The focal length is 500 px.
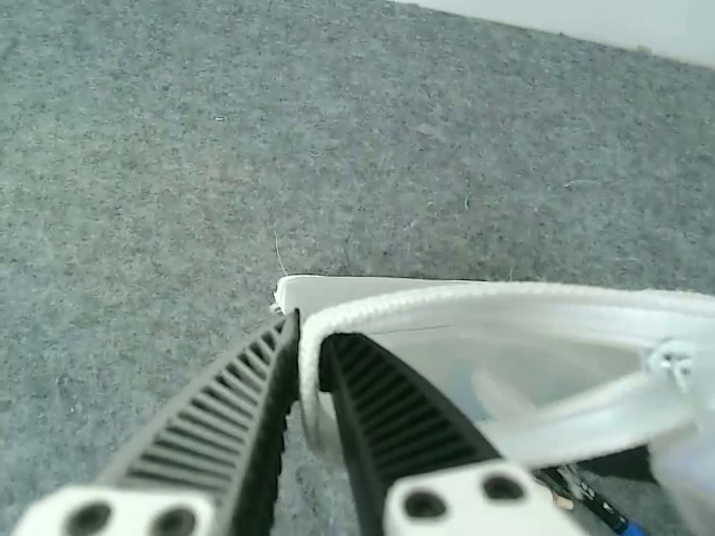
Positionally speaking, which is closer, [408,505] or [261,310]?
[408,505]

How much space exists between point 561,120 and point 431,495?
35.0 centimetres

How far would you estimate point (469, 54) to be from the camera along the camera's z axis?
38.0cm

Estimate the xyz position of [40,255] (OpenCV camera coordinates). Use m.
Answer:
(-0.187, -0.010, 0.299)

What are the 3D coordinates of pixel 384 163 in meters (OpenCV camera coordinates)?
(0.018, -0.073, 0.336)

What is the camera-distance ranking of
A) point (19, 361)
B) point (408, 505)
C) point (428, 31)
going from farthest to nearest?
point (428, 31)
point (19, 361)
point (408, 505)

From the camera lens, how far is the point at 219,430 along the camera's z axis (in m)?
0.090

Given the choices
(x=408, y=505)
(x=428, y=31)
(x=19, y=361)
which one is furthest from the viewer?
(x=428, y=31)

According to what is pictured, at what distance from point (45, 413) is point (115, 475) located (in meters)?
0.233

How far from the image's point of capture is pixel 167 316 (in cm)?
29.0

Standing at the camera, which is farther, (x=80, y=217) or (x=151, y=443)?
(x=80, y=217)

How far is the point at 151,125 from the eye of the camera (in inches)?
13.19

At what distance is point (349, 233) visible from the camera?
1.039 feet

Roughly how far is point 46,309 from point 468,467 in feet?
0.939

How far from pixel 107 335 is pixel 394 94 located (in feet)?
0.801

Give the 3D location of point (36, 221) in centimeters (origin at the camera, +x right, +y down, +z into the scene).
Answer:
(-19.4, -3.1, 30.6)

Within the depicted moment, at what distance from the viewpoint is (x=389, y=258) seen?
1.033 feet

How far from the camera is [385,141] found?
13.51 inches

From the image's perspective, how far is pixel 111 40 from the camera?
0.359 m

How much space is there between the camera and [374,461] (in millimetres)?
84

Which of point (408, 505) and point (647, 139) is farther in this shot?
point (647, 139)

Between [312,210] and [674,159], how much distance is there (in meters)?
0.266

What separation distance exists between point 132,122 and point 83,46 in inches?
3.05
